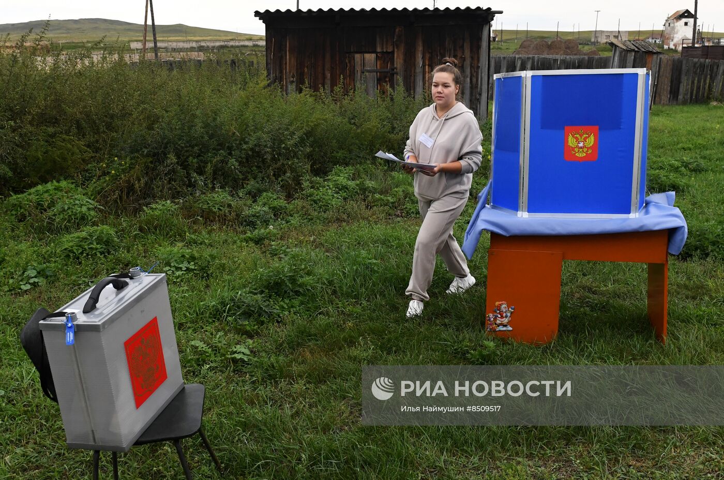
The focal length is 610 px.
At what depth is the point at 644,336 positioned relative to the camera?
4.34m

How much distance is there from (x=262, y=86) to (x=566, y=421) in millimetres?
8248

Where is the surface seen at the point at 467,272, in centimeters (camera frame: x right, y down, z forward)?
(92, 29, 537)

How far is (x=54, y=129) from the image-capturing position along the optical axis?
7.81 meters

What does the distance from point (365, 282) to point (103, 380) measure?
324 cm

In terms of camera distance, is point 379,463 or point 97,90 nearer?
point 379,463

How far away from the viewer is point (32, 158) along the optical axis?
298 inches

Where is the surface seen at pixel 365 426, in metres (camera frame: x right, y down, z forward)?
(0.02, 1.04, 3.43)

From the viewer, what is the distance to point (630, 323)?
180 inches

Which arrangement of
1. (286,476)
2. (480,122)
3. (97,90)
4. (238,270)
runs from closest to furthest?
(286,476), (238,270), (97,90), (480,122)

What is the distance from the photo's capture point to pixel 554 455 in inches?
126

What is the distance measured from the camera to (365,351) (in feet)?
13.8

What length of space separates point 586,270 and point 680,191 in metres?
3.82

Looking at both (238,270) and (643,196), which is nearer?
(643,196)

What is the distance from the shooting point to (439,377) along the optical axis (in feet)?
12.7

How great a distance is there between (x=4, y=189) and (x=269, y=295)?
14.4ft

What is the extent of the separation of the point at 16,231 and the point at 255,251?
2666 millimetres

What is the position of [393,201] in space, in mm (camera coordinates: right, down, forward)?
(416, -512, 8172)

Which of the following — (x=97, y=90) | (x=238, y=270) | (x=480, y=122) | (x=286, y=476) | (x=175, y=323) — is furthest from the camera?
(x=480, y=122)

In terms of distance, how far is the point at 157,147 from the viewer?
26.2 ft

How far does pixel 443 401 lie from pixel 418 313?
1181 millimetres

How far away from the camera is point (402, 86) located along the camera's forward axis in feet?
39.0

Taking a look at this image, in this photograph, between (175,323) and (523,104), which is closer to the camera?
(523,104)
